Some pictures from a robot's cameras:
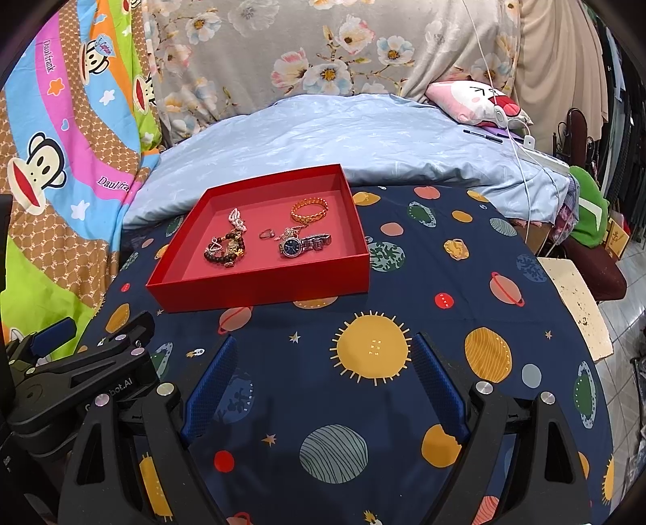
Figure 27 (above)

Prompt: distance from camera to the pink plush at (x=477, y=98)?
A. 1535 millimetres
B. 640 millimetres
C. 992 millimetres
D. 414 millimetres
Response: B. 640 millimetres

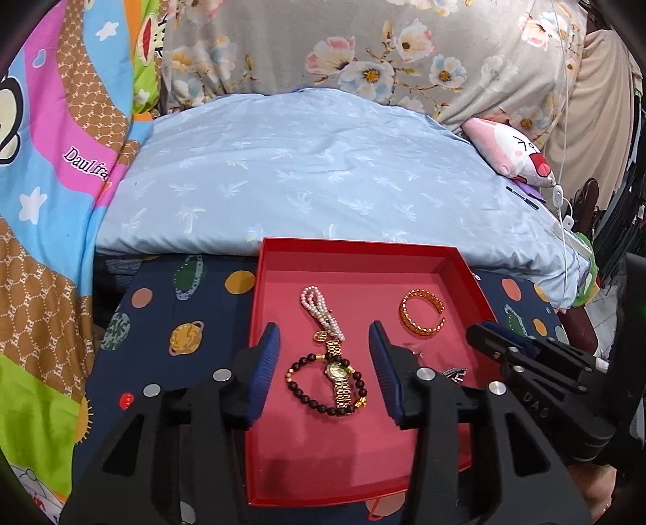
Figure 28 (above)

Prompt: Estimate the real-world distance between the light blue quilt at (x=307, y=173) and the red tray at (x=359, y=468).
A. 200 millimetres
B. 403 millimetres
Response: B. 403 millimetres

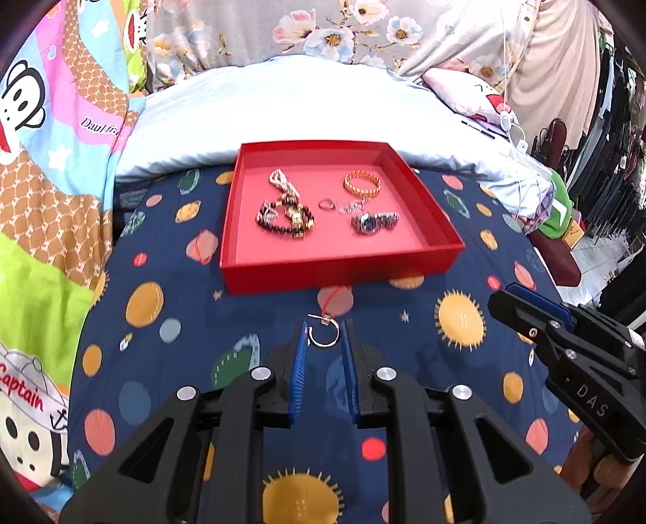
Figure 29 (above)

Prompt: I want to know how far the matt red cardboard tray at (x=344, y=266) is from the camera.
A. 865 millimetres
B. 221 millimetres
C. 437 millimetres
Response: B. 221 millimetres

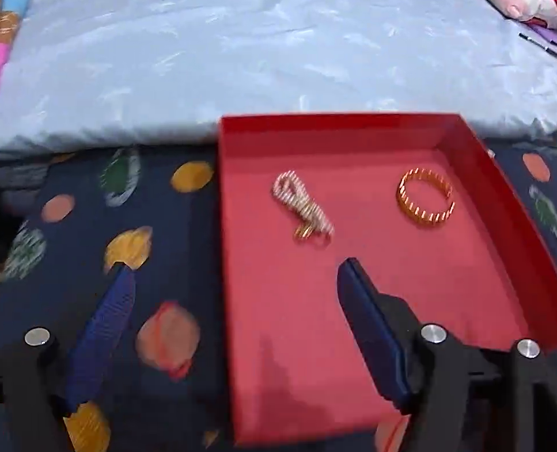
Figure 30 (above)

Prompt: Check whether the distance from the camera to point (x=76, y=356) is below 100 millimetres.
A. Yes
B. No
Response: A. Yes

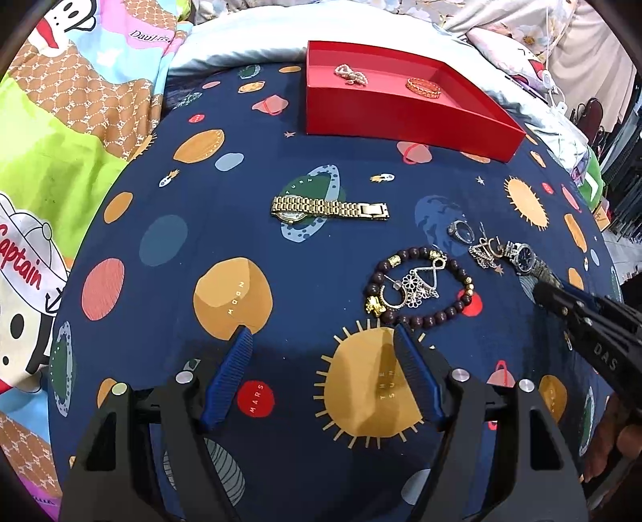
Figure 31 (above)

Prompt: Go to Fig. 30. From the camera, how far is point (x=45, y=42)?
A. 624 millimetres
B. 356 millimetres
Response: B. 356 millimetres

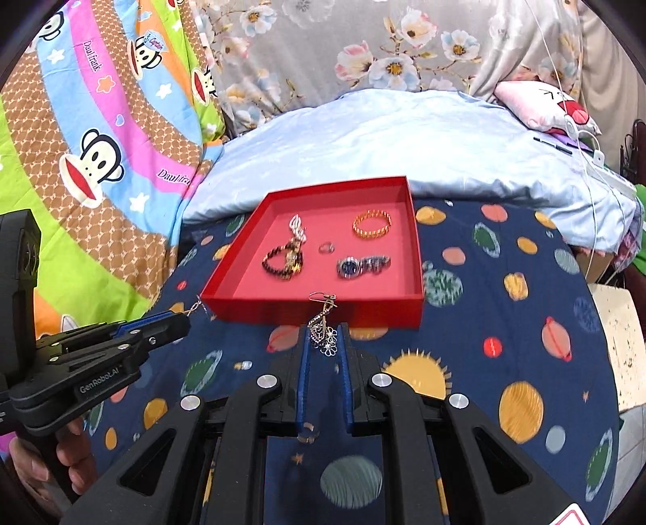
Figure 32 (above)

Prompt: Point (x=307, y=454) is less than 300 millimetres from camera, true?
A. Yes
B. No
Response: A. Yes

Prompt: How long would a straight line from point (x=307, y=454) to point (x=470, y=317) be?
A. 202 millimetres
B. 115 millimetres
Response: A. 202 millimetres

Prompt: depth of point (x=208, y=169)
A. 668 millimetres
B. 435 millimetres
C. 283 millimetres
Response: A. 668 millimetres

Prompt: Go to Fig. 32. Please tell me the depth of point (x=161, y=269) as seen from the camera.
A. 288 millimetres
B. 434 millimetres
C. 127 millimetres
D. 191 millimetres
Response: B. 434 millimetres

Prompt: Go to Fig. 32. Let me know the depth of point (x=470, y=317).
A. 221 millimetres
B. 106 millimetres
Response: A. 221 millimetres

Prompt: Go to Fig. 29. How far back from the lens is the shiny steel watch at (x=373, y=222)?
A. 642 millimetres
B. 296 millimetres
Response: B. 296 millimetres

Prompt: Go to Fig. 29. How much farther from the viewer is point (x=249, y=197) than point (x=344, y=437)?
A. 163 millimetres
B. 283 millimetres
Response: A. 163 millimetres

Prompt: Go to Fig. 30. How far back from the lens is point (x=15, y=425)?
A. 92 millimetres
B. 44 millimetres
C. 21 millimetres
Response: B. 44 millimetres

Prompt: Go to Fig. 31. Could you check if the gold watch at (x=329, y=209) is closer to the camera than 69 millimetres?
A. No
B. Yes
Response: A. No

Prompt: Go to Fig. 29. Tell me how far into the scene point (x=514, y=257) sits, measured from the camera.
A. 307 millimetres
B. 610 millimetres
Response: A. 307 millimetres

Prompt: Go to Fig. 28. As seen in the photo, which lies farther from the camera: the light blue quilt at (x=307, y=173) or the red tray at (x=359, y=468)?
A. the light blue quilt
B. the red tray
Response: A. the light blue quilt

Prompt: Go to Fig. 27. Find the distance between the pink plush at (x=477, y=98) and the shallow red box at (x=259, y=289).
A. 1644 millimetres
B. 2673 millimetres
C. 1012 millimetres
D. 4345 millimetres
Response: C. 1012 millimetres

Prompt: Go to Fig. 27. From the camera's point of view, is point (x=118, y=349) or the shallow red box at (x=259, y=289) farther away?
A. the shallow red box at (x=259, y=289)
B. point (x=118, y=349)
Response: A. the shallow red box at (x=259, y=289)

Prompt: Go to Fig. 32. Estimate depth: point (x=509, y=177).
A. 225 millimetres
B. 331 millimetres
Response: B. 331 millimetres

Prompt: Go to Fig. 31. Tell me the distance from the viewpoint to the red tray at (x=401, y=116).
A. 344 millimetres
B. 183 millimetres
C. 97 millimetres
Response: B. 183 millimetres

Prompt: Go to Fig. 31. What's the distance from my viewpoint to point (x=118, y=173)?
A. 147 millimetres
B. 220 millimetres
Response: B. 220 millimetres

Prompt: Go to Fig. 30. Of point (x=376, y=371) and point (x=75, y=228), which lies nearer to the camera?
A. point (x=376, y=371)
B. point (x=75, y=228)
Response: A. point (x=376, y=371)

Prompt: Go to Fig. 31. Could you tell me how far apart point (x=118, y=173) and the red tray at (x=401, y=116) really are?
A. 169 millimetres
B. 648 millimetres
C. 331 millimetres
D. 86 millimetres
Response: C. 331 millimetres

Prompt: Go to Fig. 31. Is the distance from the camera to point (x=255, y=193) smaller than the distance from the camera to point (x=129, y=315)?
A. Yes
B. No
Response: B. No

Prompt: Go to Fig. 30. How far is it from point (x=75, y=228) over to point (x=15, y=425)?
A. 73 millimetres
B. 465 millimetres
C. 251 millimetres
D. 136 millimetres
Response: C. 251 millimetres

